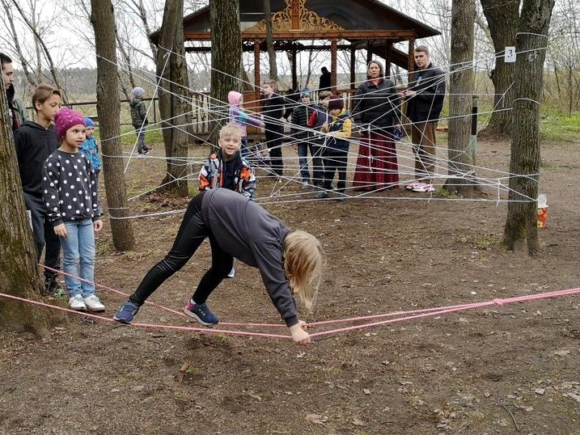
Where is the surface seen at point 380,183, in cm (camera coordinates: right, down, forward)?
(112, -43, 784)

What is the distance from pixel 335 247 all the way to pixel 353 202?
1.94 m

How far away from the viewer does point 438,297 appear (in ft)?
15.4

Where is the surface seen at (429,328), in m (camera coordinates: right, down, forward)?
(0.91, 0.73, 4.15)

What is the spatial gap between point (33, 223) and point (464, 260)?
11.7 feet

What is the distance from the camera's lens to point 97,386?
3152 mm

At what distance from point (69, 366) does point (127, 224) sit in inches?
111

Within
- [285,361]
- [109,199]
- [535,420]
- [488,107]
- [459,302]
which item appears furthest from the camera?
[488,107]

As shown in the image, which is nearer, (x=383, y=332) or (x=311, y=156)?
(x=383, y=332)

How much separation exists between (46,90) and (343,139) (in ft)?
14.0

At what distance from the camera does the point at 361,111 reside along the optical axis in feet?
25.0

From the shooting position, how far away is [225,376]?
3.39m

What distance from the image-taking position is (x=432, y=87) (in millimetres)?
8000

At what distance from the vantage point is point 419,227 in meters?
6.61

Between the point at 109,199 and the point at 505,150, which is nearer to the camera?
the point at 109,199

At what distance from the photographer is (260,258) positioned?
10.5 feet

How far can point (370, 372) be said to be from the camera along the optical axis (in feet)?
11.7

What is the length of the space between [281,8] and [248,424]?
42.6 ft

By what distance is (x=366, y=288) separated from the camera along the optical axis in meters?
4.97

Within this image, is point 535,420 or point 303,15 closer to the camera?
point 535,420

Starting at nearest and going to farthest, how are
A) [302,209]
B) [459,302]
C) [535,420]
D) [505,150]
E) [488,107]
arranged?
[535,420], [459,302], [302,209], [505,150], [488,107]

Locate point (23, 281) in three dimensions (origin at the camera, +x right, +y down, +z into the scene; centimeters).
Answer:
(-158, 38, 357)

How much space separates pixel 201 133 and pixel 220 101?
332 inches
